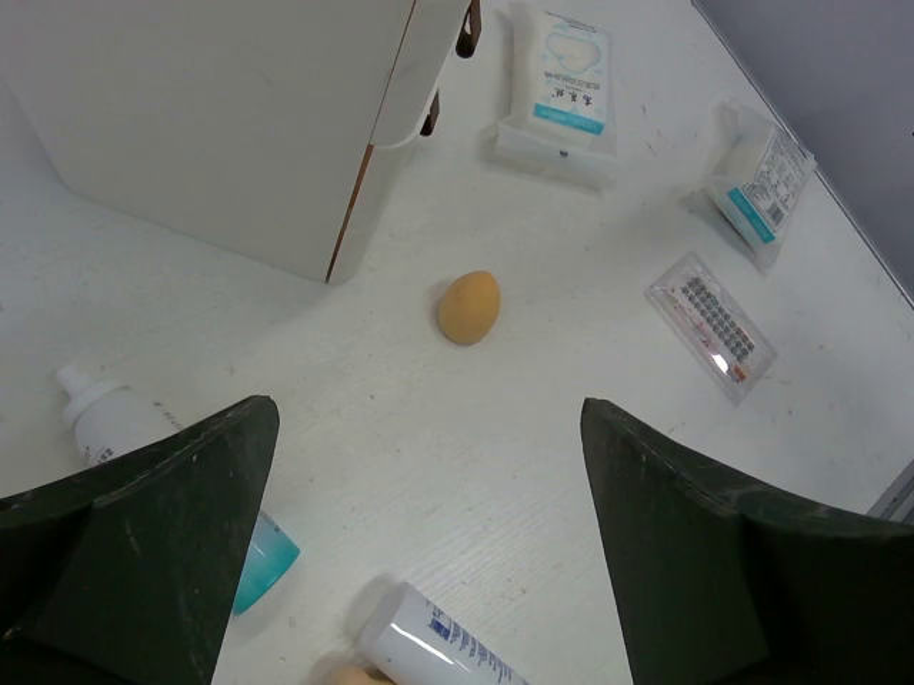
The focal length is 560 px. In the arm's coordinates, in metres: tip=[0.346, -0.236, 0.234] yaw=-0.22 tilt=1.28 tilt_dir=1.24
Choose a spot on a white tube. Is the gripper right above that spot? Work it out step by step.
White tube: pixel (420, 648)
Where the gripper would land: (322, 497)
Offset right in the image ≈ 0.053 m
Offset up in the image ≈ -0.079 m
Image right, in the arm's axes = (cos(yaw), sin(yaw)) = (cos(-0.22), sin(-0.22)) = (0.976, -0.218)
Image up, in the arm's axes = (-sin(yaw), cos(yaw)) = (0.218, 0.976)
Move = offset right × image right + offset up × image up = 0.053 × (0.976, -0.218) + (-0.079) × (0.218, 0.976) = (0.035, -0.089) m
Goal = tip + move = (0.346, -0.236) + (0.035, -0.089) = (0.381, -0.325) m
Distance to move = √(0.035² + (-0.089)²) = 0.096 m
Lined up (within 0.02 m)? 0.096 ≥ 0.02, so no
